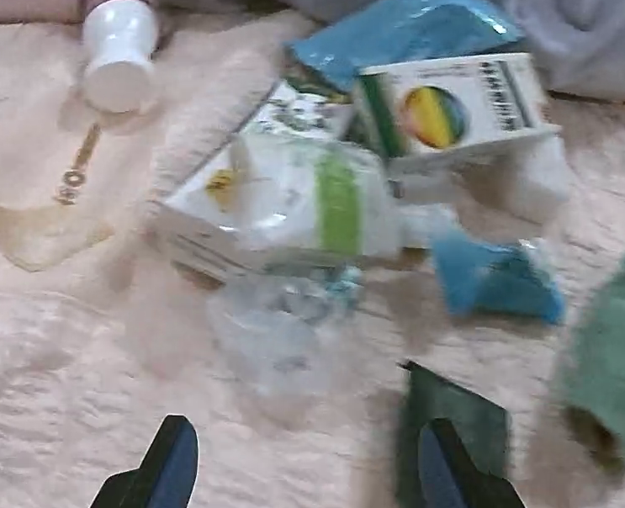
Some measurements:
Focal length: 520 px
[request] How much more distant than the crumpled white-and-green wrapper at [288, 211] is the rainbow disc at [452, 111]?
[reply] about 5.4 cm
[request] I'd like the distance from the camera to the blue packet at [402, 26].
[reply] about 28.3 cm
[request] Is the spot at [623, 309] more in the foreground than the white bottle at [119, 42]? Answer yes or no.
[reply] yes
